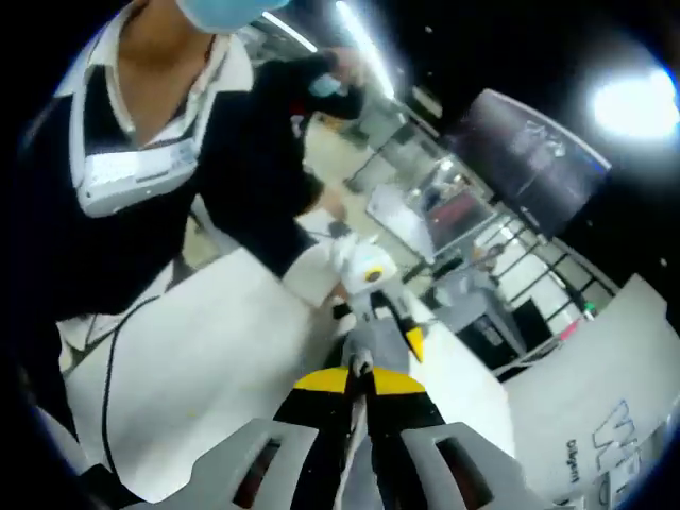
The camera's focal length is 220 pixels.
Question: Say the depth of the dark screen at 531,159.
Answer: approx. 46.1 cm

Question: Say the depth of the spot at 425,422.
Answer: approx. 6.2 cm

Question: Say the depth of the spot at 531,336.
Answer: approx. 258.2 cm

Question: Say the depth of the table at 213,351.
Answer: approx. 23.9 cm

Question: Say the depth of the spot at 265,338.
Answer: approx. 30.9 cm

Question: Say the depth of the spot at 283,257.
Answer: approx. 38.9 cm

